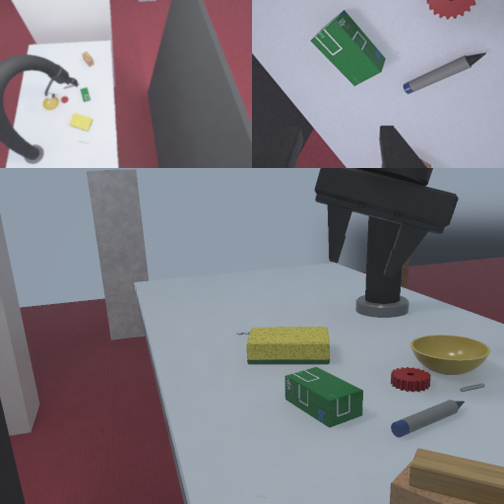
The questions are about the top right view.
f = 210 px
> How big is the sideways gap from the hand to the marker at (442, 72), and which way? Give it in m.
right by 0.104 m
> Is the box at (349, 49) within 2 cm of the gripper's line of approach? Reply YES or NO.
YES
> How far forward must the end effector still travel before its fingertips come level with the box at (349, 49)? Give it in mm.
117 mm
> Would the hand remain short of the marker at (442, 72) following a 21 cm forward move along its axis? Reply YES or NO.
NO
